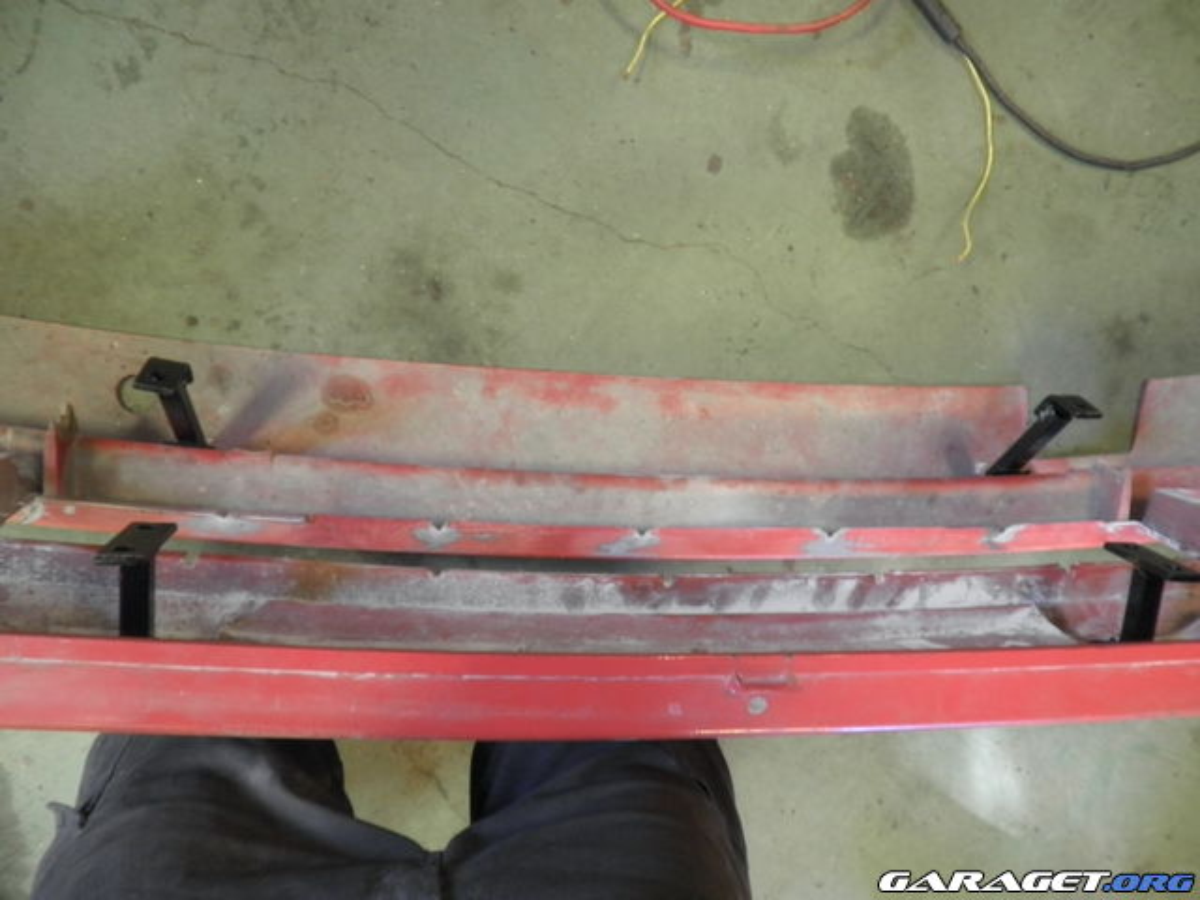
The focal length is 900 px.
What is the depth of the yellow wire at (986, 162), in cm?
122.0
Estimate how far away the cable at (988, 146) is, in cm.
122.0
